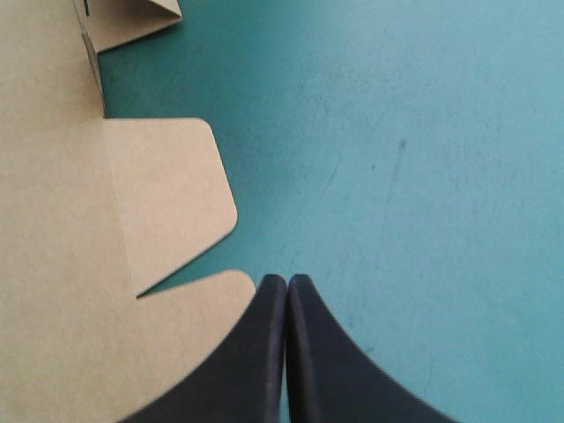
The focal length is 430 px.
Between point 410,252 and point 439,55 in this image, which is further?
point 439,55

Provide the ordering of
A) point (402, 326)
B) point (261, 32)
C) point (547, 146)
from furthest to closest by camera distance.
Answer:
1. point (261, 32)
2. point (547, 146)
3. point (402, 326)

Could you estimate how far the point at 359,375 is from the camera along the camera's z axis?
0.239ft

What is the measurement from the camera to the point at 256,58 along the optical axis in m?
0.473

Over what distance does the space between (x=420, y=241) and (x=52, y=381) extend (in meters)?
0.315

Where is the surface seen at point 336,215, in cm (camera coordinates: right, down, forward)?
(4.9, 2.2, 38.6)

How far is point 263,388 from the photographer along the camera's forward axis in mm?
68

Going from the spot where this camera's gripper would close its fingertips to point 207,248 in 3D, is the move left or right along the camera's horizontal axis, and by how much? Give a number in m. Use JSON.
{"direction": "left", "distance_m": 0.065}

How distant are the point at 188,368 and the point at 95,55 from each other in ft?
1.134

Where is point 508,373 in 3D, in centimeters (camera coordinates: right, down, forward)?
(16.8, 13.4, 32.4)

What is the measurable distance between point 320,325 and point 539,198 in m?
0.364

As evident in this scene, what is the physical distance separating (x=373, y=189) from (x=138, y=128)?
238 mm

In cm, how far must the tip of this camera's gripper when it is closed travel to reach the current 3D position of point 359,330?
24.2

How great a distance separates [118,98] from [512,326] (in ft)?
1.375

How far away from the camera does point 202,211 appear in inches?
15.52

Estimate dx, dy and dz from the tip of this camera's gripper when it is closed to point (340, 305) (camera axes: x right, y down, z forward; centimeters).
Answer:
(4.7, 6.0, 23.0)

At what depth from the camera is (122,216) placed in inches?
15.60

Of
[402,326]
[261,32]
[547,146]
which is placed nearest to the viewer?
[402,326]

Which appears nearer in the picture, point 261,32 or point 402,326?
point 402,326

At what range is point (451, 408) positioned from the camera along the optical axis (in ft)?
1.040

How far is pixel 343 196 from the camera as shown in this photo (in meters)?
0.395

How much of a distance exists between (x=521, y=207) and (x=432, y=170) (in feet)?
0.260

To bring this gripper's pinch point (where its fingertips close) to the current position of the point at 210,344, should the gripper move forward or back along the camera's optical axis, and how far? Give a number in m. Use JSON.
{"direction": "forward", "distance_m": 0.222}

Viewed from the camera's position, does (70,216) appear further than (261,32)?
No

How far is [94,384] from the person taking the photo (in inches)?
13.24

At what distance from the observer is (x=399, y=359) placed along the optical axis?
1.092 feet

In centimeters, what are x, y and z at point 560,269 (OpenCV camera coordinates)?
(22.5, 6.3, 35.4)
